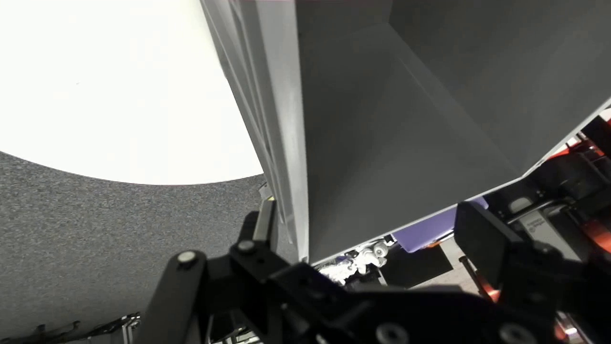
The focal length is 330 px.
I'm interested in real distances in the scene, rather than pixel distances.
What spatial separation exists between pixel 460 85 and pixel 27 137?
2.640 feet

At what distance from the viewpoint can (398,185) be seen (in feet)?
1.733

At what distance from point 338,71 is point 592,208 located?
142.0 cm

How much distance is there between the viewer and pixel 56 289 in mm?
2771

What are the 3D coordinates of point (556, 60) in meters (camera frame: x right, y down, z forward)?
(0.316, -0.137, 0.404)

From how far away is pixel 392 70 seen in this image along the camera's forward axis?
648 mm

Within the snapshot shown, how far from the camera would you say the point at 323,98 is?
2.049 ft

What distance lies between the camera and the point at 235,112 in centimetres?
77.0

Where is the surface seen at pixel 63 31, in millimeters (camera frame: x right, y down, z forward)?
(-360, -213, 497)

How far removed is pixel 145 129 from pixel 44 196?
1573mm

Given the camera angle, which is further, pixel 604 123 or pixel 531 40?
pixel 604 123

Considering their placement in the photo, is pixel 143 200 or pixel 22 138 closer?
pixel 22 138

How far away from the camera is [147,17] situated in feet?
1.724

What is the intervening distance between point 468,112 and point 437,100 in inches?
2.28

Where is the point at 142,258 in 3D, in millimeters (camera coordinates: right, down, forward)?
(-1405, 777, 2913)

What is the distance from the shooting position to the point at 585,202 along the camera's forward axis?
1.411 metres

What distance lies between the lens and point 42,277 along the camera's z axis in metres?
2.540

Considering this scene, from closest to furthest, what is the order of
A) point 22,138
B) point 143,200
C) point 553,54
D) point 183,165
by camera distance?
1. point 553,54
2. point 22,138
3. point 183,165
4. point 143,200

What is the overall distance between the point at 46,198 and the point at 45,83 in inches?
65.17

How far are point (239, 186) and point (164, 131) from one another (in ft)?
6.005

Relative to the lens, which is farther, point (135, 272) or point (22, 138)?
point (135, 272)

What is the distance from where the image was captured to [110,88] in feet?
1.980

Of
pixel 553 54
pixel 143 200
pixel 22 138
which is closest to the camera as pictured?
pixel 553 54
